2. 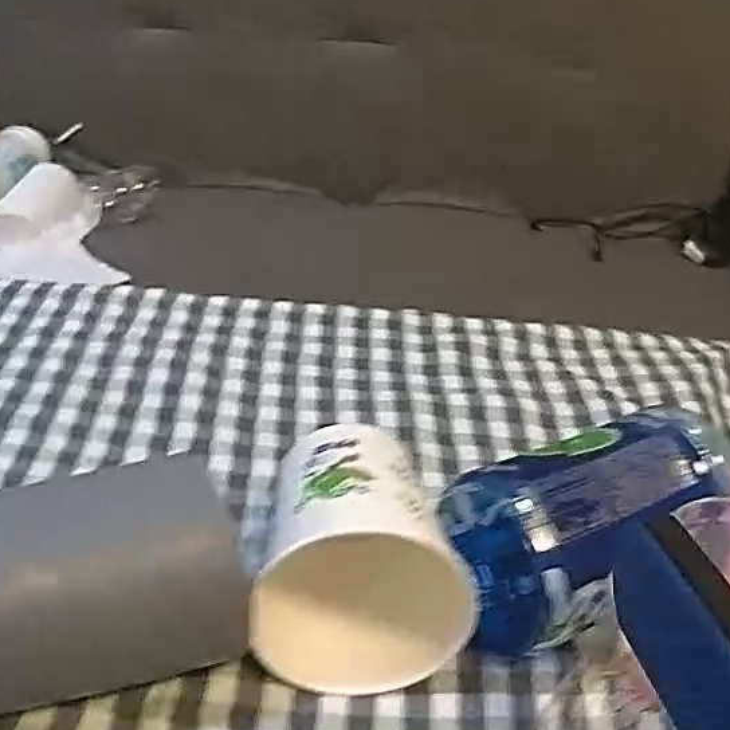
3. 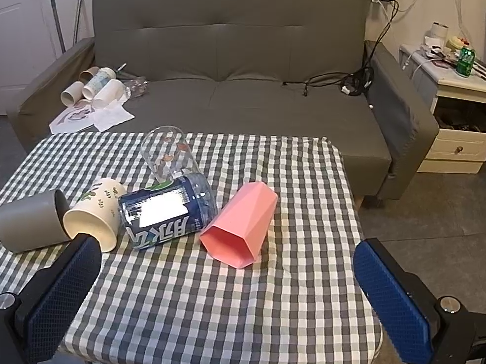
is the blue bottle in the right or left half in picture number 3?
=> Left
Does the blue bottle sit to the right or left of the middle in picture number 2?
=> Right
